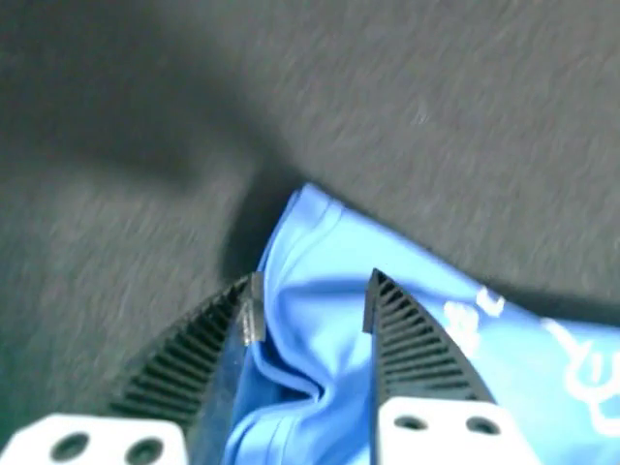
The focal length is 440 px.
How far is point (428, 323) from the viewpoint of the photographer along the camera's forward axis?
0.338 feet

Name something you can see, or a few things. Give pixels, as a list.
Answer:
- bunched blue shirt (320,243)

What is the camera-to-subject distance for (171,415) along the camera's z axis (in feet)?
0.266

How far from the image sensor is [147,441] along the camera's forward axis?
0.235ft

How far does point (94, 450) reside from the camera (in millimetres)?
68

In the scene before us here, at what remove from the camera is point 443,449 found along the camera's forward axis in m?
0.072
